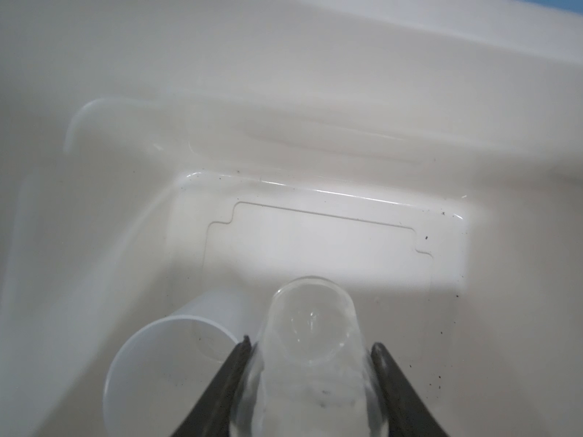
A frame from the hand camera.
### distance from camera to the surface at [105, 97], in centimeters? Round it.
approximately 12 centimeters

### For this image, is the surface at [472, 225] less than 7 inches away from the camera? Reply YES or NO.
NO

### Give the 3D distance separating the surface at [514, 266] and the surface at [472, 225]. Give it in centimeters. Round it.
approximately 5 centimeters

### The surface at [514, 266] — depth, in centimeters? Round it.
approximately 18 centimeters

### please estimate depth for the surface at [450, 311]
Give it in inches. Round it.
approximately 9 inches

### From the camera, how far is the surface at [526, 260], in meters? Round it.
approximately 0.17 meters

